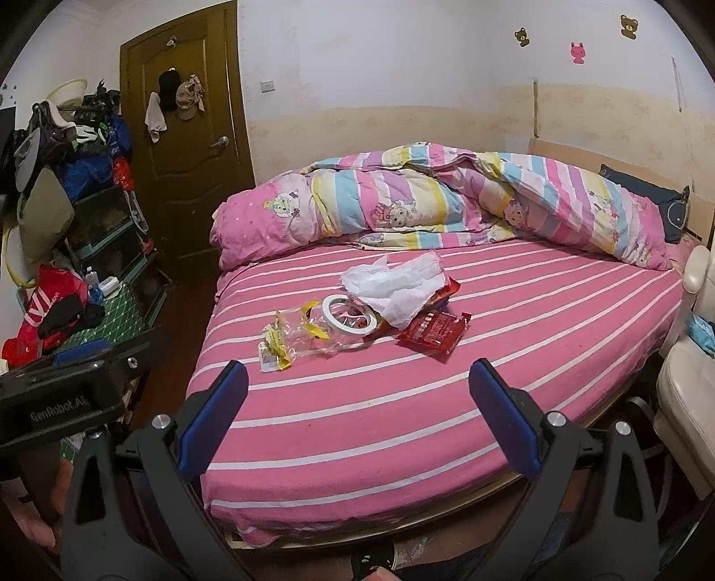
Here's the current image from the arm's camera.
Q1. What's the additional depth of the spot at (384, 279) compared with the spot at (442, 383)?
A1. 0.154 metres more distance.

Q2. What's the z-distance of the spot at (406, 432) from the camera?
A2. Estimated at 0.341 metres.

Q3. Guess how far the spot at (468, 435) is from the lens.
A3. 0.333 metres, roughly.

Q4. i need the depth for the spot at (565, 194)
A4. Approximately 0.660 metres.

